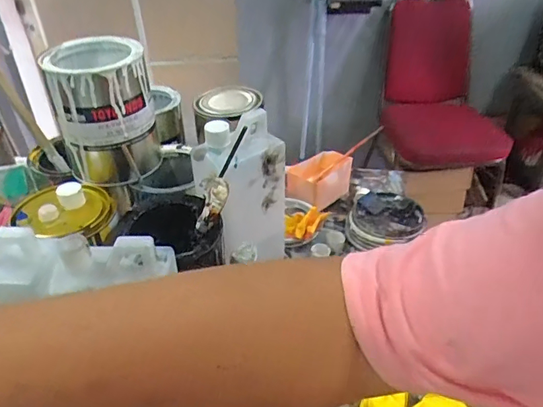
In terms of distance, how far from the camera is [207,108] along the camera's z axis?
0.702 m

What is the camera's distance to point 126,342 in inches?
7.73

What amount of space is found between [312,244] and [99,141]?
320 millimetres

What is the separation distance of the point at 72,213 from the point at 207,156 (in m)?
0.158

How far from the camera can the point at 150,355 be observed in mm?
200

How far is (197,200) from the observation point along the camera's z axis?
52.1 centimetres

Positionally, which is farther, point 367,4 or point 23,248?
point 367,4

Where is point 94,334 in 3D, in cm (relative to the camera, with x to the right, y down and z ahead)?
(-7.2, 5.4, 19.3)

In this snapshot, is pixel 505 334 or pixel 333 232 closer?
pixel 505 334

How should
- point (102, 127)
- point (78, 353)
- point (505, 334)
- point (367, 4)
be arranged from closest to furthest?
point (78, 353), point (505, 334), point (102, 127), point (367, 4)

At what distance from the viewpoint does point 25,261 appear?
0.390 metres

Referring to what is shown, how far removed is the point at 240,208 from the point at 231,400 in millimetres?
319

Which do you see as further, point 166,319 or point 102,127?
point 102,127

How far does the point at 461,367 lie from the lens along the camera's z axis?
0.814 ft

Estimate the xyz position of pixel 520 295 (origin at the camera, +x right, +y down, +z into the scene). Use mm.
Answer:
(125, 46, 236)

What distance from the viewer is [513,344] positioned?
23.6 centimetres

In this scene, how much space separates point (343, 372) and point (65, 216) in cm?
35.4

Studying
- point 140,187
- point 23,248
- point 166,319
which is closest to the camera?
point 166,319

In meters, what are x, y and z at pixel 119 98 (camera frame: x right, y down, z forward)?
(-0.158, -0.110, 0.492)

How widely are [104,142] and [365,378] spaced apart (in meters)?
0.376

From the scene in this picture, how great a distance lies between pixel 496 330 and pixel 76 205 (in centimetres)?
42.9

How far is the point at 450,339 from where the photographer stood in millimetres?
246

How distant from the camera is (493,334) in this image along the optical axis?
0.786 ft
